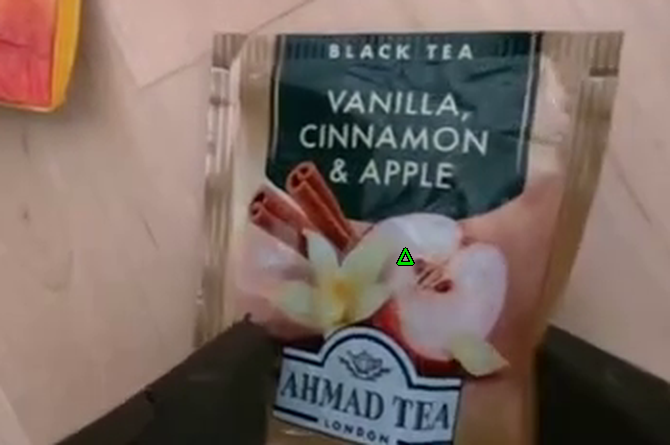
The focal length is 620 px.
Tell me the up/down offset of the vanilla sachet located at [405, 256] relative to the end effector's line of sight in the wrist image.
2.2 cm up
